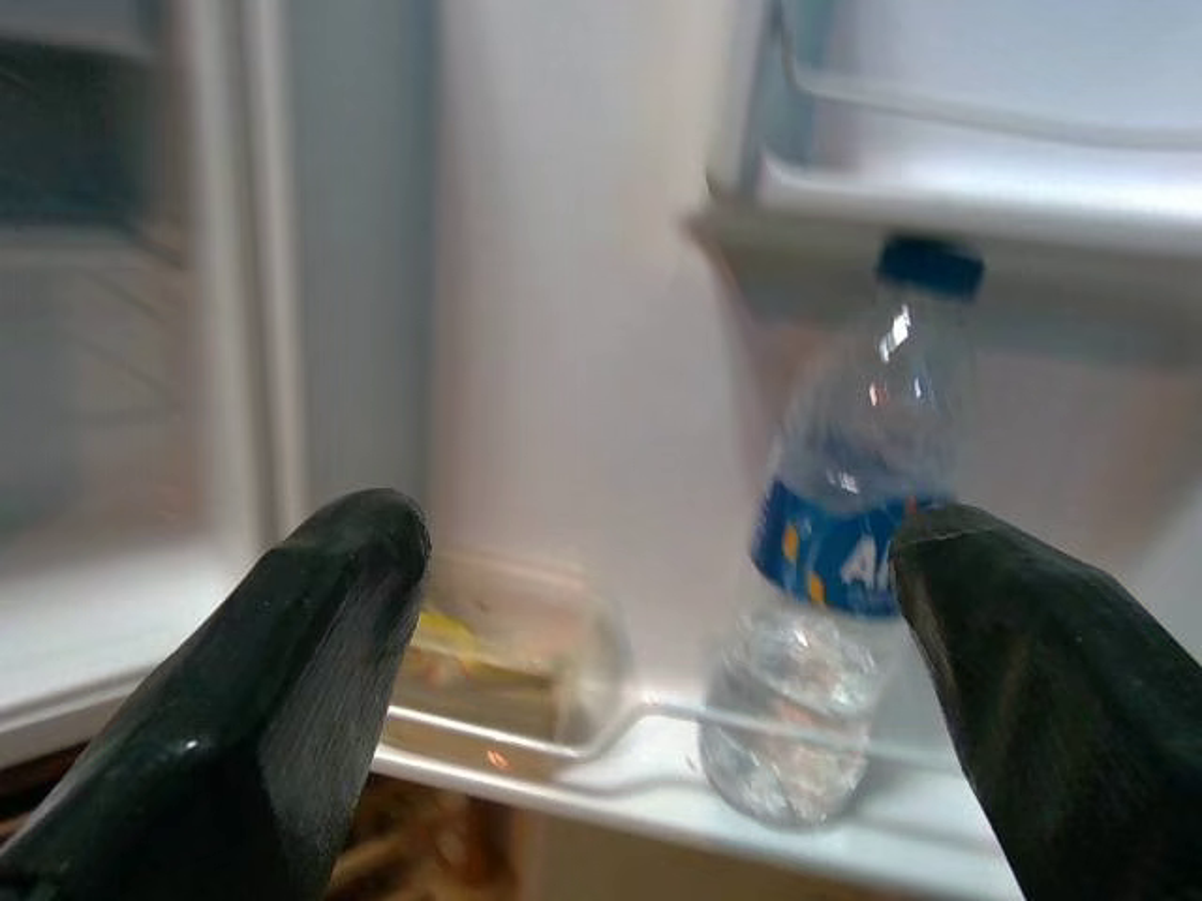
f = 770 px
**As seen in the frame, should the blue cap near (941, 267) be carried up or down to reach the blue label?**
Down

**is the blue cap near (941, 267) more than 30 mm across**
Nope

